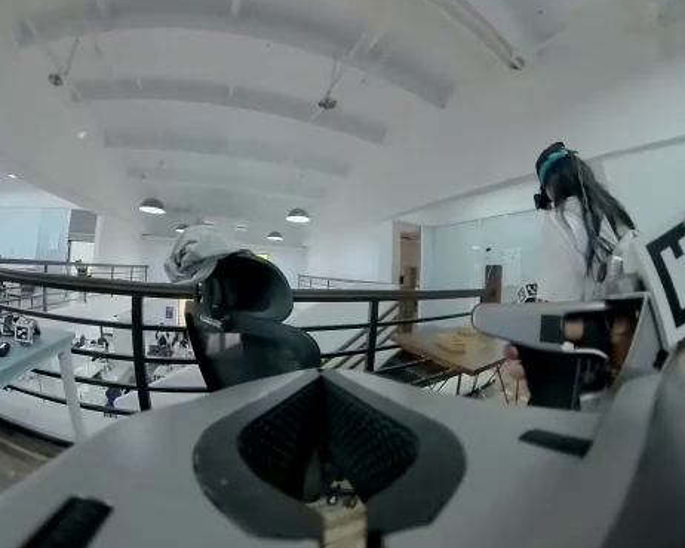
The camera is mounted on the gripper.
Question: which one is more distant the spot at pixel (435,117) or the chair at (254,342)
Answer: the spot at pixel (435,117)

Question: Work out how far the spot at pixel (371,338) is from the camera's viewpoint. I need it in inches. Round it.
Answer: about 61 inches

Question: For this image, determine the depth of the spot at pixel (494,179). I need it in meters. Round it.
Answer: about 2.14 meters

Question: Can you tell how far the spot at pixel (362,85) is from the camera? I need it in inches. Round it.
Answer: about 100 inches

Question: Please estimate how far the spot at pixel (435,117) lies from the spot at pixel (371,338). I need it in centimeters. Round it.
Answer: about 323 centimeters

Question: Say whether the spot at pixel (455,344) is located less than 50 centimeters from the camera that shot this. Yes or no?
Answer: no

